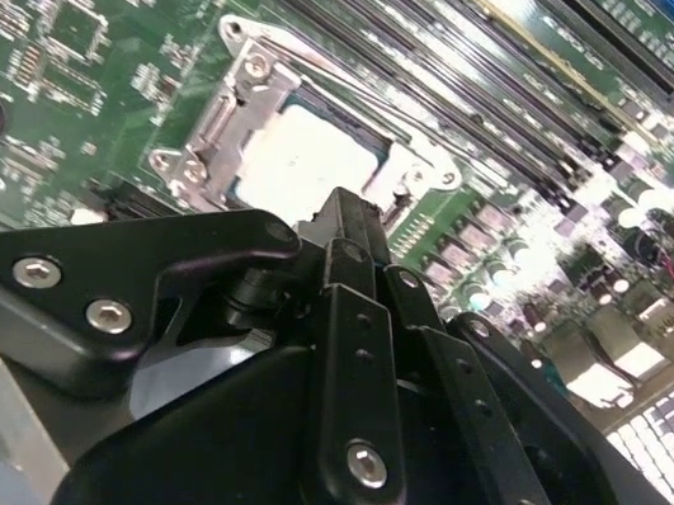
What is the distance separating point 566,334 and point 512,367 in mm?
139

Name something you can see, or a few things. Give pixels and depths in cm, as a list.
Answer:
- cpu (291, 154): 18.3 cm

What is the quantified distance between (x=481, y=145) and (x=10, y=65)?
17.3cm

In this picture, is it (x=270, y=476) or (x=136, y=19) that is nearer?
(x=270, y=476)

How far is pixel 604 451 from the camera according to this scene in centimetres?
9.5

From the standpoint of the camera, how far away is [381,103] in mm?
179

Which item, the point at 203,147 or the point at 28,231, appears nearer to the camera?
the point at 28,231

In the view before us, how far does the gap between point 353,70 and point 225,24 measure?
46 mm

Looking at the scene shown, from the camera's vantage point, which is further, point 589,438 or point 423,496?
point 589,438

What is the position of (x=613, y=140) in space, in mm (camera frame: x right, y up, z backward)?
(96, 39, -177)

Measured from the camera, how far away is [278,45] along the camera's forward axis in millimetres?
168

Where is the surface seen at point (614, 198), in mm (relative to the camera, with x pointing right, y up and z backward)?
(111, 22, -203)

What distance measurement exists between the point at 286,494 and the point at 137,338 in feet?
0.094

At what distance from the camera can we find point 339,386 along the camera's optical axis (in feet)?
0.242

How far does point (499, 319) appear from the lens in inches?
9.19

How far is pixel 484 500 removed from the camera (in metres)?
0.069

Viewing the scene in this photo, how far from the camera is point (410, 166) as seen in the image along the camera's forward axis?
189mm

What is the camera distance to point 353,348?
0.083 metres
